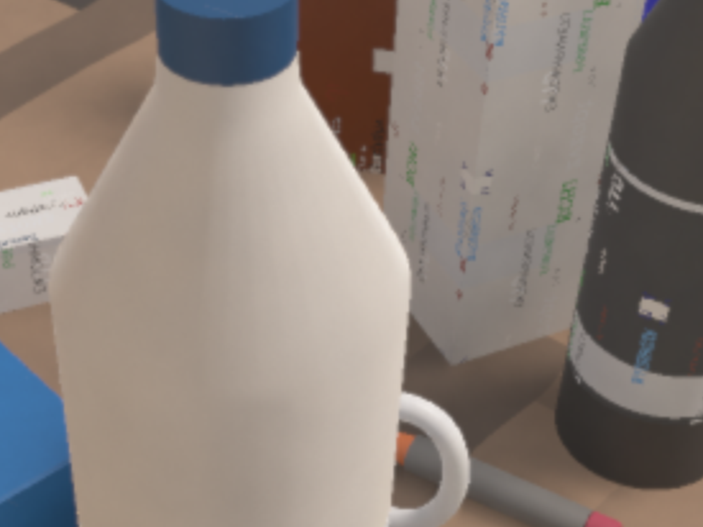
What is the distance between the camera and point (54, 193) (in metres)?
0.698

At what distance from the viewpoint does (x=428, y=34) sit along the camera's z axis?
61.0cm

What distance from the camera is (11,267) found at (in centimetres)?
67.3

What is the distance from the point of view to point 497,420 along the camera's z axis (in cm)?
64.7

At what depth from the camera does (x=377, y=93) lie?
29.72 inches

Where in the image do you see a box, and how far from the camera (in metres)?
[504,103], 0.587 metres

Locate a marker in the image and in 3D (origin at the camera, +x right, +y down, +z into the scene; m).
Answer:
(517, 497), at (0.068, 0.096, 0.593)

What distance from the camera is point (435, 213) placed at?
0.647m

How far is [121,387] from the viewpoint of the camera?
0.328 meters

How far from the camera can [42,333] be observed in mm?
678
